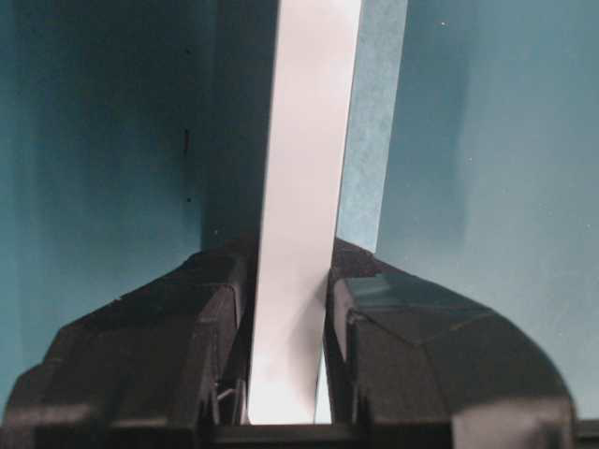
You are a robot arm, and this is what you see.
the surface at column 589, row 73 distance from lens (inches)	6
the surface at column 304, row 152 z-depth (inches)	4
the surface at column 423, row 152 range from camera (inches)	6
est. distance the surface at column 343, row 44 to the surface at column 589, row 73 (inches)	3
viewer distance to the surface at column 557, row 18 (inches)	5
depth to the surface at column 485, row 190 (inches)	6
